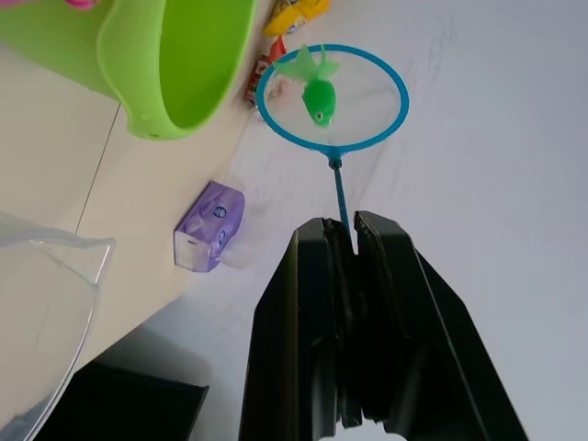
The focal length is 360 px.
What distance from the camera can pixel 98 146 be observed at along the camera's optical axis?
0.30m

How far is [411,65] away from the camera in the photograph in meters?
0.70

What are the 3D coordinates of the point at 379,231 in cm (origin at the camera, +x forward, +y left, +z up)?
(7.4, -1.7, -0.3)

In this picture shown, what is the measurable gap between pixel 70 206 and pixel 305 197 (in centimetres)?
47.4

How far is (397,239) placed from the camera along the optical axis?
0.07m

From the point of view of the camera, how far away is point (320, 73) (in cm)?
19.4

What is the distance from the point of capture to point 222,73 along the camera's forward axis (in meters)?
0.21

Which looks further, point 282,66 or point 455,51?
point 455,51

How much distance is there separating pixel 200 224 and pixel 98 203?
9.74 inches

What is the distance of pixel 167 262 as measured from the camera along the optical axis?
0.60 meters

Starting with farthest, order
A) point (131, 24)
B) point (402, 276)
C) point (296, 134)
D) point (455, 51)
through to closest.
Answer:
point (455, 51) > point (296, 134) > point (131, 24) > point (402, 276)

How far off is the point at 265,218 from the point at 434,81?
1.401 feet

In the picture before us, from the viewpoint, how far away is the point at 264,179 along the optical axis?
72.9 centimetres

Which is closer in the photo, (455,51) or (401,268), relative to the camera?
(401,268)

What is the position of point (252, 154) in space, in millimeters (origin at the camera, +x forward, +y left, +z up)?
(731, 87, 128)

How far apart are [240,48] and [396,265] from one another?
7.15 inches

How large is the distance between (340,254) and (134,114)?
0.12m

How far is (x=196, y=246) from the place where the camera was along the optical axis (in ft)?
1.93

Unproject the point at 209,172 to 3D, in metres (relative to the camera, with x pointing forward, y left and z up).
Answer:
(0.618, 0.147, 0.078)

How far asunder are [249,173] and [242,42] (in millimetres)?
533

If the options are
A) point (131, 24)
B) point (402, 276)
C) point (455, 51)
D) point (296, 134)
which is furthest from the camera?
point (455, 51)

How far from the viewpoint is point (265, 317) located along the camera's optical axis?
0.07m

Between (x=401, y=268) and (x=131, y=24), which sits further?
(x=131, y=24)
